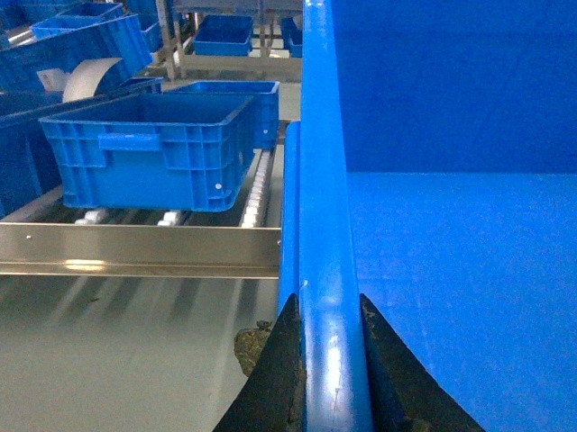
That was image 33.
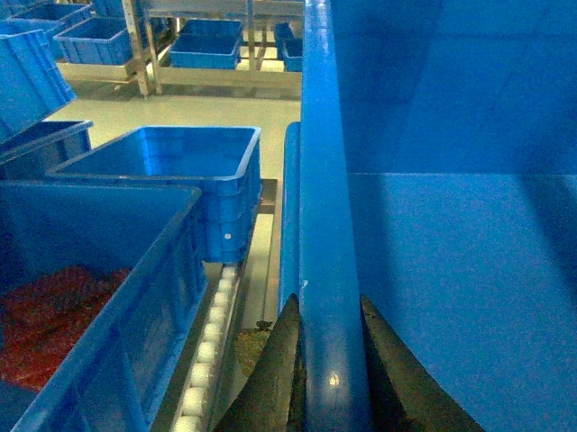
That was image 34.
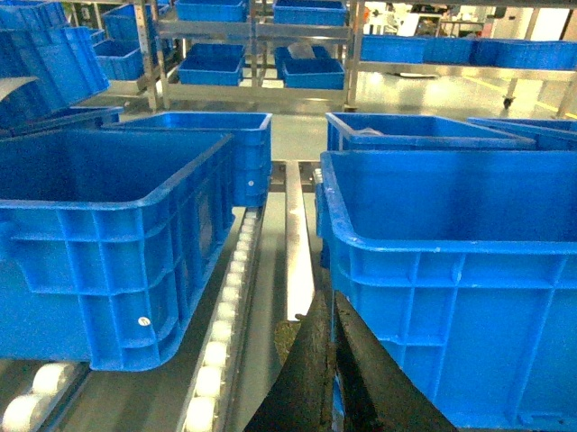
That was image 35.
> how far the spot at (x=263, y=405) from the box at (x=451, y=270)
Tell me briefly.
Roughly 20.0 centimeters.
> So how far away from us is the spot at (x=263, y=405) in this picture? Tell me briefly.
6.7 centimeters, roughly.
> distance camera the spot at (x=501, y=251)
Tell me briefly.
Estimated at 22.5 centimeters.
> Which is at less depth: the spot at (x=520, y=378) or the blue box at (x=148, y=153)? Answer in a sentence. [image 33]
The spot at (x=520, y=378) is the nearer one.
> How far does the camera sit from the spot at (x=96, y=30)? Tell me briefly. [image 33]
Around 102.6 centimeters.
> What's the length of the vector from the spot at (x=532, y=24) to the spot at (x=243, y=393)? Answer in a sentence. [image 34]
It's about 26.5 centimeters.
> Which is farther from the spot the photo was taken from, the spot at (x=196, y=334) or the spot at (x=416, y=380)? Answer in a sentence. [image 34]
The spot at (x=196, y=334) is deeper.
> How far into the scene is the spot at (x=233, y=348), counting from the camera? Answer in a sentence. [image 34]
The camera is 56.2 centimeters from the spot at (x=233, y=348).
